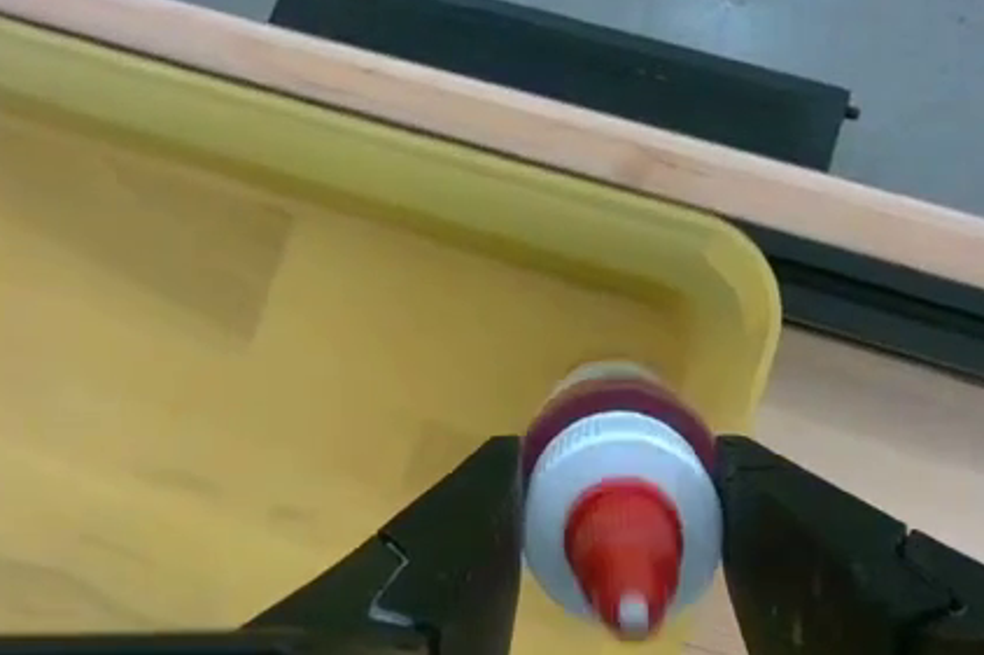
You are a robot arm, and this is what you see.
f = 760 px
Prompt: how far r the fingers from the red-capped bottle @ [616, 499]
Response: 15 mm

